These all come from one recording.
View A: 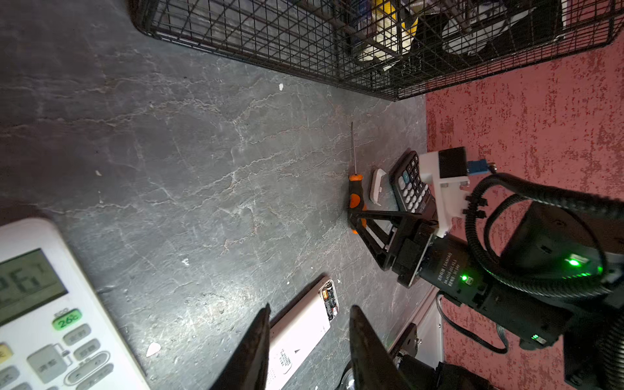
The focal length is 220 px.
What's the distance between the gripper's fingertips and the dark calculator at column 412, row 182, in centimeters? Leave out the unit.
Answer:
41.4
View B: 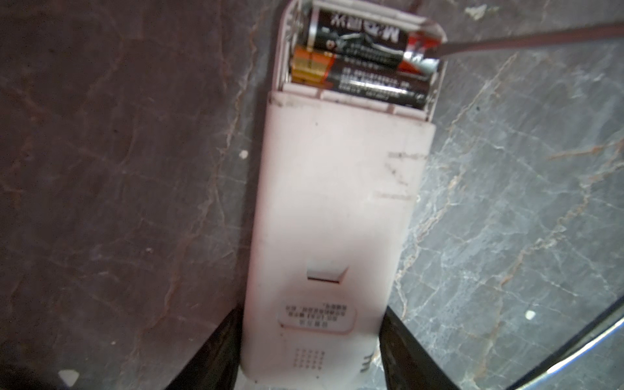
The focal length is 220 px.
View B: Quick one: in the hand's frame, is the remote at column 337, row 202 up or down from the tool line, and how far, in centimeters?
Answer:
5.3 up
